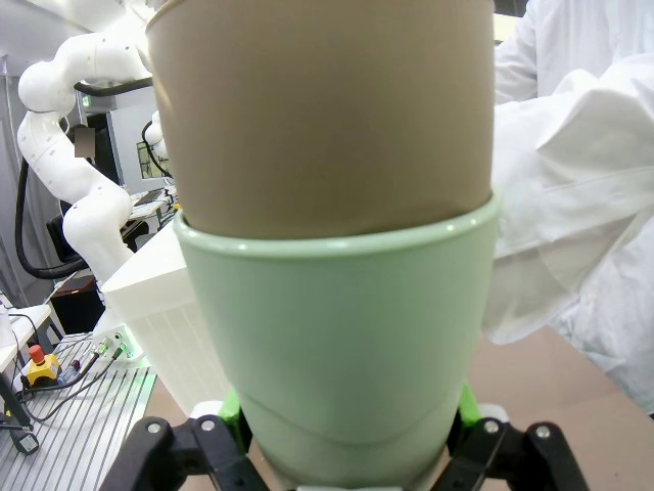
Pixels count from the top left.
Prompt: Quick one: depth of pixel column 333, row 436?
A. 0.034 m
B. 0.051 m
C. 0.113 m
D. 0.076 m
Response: D.

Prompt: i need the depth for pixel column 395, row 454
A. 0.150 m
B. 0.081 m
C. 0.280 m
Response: B.

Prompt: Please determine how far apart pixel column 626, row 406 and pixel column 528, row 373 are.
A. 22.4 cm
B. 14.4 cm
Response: B.

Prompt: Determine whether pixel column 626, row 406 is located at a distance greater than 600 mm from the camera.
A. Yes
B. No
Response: B.

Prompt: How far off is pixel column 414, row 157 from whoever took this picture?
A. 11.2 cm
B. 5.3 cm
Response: B.

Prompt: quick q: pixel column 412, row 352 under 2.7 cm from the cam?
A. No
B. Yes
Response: A.

